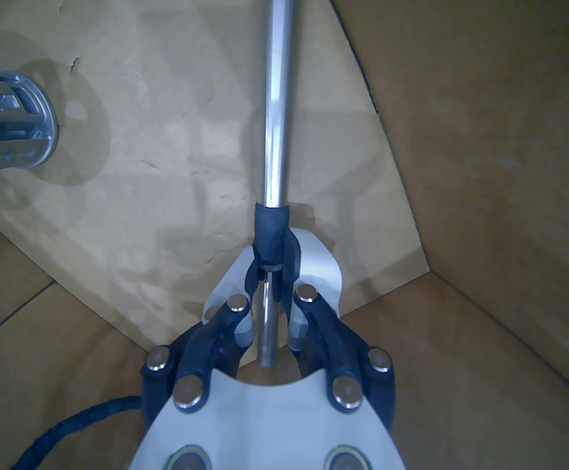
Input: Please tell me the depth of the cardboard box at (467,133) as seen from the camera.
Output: The depth is 8.5 cm.
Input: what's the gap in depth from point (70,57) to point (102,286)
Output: That's about 6.4 cm.
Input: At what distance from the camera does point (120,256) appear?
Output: Close to 15.5 cm.
